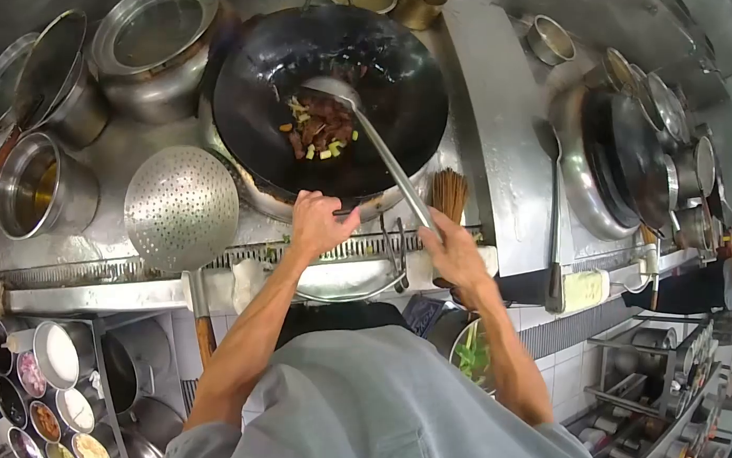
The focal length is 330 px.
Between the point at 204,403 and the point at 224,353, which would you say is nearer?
the point at 204,403

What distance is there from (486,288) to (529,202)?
1.533 ft

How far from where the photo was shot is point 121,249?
597 millimetres

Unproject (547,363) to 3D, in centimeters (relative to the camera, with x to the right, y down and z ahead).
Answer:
(108.2, 74.6, 155.2)

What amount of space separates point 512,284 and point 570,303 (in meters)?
0.227

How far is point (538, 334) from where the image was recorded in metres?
1.617

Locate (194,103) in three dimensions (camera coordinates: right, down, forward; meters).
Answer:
(-0.379, -0.295, 0.622)

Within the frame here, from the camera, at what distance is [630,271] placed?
0.822 meters

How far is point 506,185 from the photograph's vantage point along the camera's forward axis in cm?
75.1

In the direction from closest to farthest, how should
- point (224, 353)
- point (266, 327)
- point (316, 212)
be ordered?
point (224, 353) < point (266, 327) < point (316, 212)

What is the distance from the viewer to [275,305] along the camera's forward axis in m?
0.420

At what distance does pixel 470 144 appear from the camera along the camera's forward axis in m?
0.791

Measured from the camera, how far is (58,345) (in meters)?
0.408

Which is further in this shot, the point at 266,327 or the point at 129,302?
the point at 129,302

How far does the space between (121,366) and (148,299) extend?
0.744 meters

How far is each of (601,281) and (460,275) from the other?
2.336 feet

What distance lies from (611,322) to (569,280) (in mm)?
1621

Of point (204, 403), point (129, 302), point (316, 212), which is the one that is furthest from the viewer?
point (129, 302)

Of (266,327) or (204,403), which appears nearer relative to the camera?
(204,403)

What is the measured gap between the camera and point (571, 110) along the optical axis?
0.798 m

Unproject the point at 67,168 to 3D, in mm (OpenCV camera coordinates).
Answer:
(-594, -139, 436)

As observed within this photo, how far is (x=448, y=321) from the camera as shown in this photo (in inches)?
42.96

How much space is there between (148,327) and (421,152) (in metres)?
0.965
